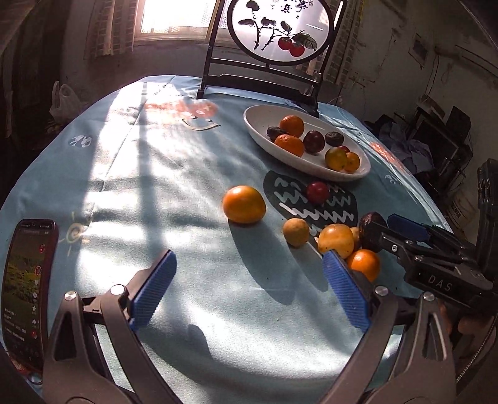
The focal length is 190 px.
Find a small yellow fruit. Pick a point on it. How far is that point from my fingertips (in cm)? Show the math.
Where the fingertips would meet: pixel (248, 247), depth: about 13.1 cm
Small yellow fruit: pixel (296, 232), depth: about 17.4 cm
Ahead = object depth - fingertip depth = 17.4 - 13.1 = 4.3 cm
Right of the fingertips: about 4.4 cm
Down from the fingertips: about -0.2 cm
Total distance = sqrt(ahead^2 + right^2 + down^2) = sqrt(4.3^2 + 4.4^2 + (-0.2)^2) = 6.2 cm
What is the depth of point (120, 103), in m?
0.303
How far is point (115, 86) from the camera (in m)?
0.856
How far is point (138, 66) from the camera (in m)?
0.818
